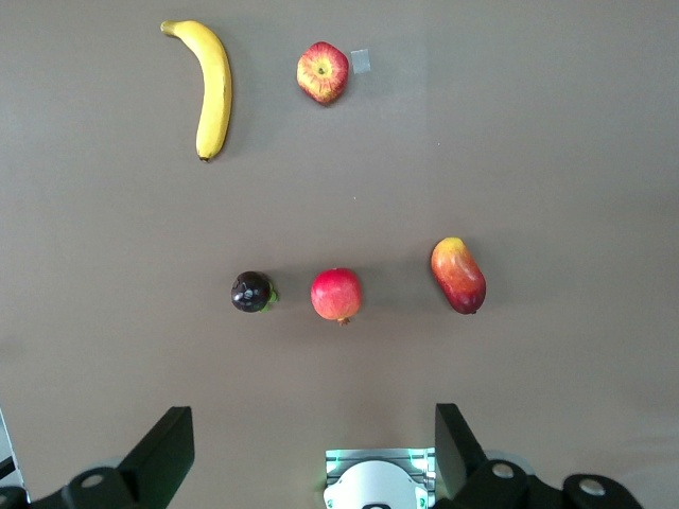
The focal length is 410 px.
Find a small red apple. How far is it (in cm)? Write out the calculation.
Position in the image: (324, 64)
Edges: (304, 91), (343, 53)
Span in the image = √((343 − 304)² + (91 − 53)²) = 54 px
Physical span ≈ 6.9 cm
Depth = focal length × physical span ÷ span in the image = 410 × 6.9 ÷ 54 = 52.4 cm
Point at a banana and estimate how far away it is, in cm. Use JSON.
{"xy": [194, 34], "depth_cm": 55.4}
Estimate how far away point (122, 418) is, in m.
0.739
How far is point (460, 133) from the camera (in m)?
0.596
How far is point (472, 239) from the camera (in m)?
0.634
